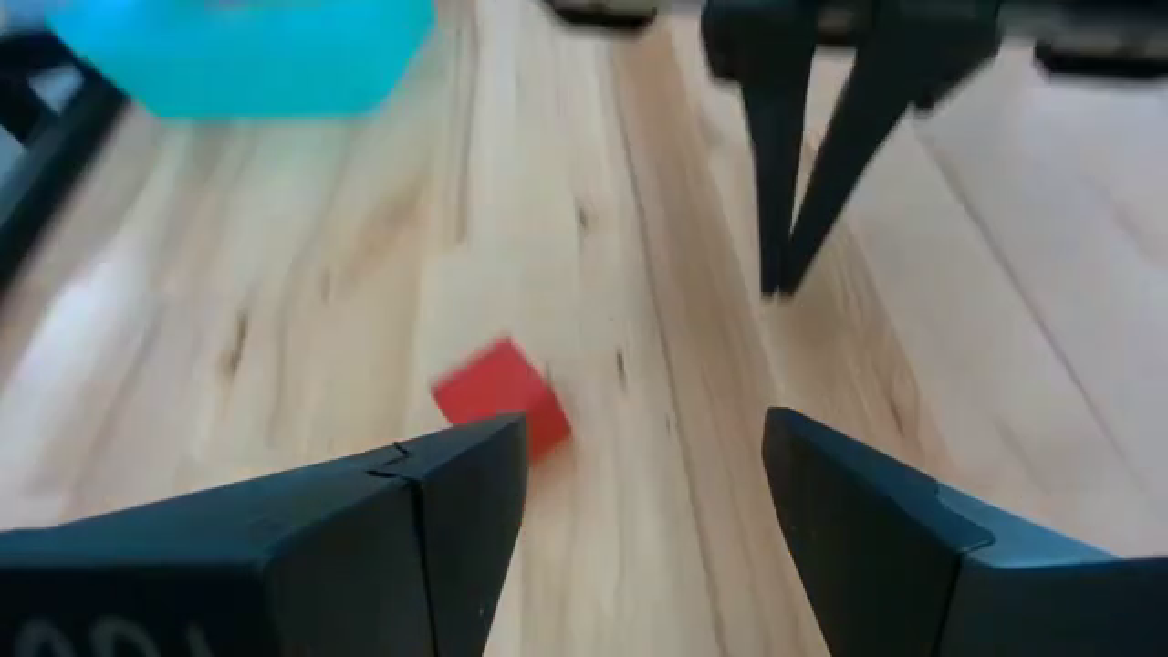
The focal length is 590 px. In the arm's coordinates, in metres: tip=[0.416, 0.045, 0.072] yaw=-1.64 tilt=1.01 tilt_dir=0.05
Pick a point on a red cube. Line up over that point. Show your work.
Red cube: at (497, 393)
Going straight down, the gripper lands at: (676, 562)
Offset right in the image ≈ -0.048 m
Offset up in the image ≈ 0.044 m
Image right, in the arm's axes = (cos(yaw), sin(yaw)) = (cos(-1.64), sin(-1.64)) = (-0.069, -0.998)
Image up, in the arm's axes = (-sin(yaw), cos(yaw)) = (0.998, -0.069)
Move = offset right × image right + offset up × image up = -0.048 × (-0.069, -0.998) + 0.044 × (0.998, -0.069) = (0.047, 0.045) m
Goal = tip + move = (0.416, 0.045) + (0.047, 0.045) = (0.463, 0.090) m
Length of the move = √(0.047² + 0.045²) = 0.065 m
Lined up to begin with (within 0.02 m)? 0.065 ≥ 0.02, so no
